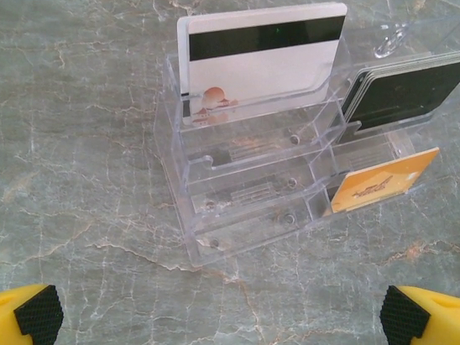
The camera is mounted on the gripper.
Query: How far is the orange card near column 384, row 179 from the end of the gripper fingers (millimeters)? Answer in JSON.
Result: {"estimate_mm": 195}
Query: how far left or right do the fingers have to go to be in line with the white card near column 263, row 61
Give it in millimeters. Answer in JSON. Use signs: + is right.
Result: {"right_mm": 21}
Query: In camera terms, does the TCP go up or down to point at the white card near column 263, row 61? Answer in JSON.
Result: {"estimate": "up"}
